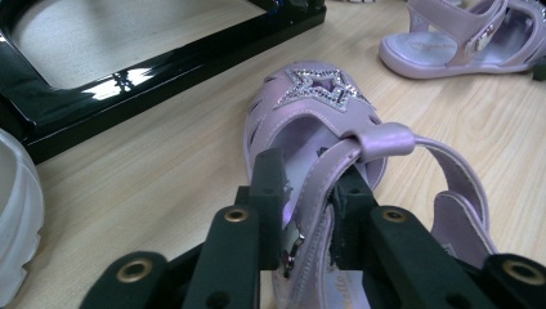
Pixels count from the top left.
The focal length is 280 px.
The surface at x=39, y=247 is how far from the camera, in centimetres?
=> 12.1
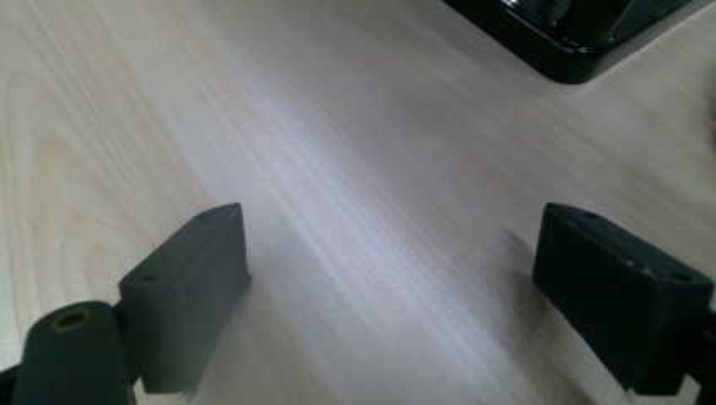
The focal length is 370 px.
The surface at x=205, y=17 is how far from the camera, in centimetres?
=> 15.9
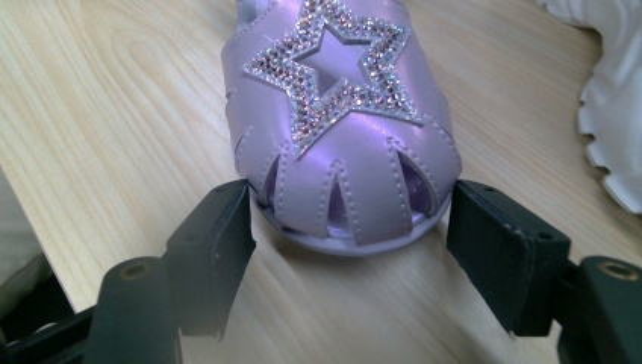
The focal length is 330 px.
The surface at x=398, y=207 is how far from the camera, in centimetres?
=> 7.3
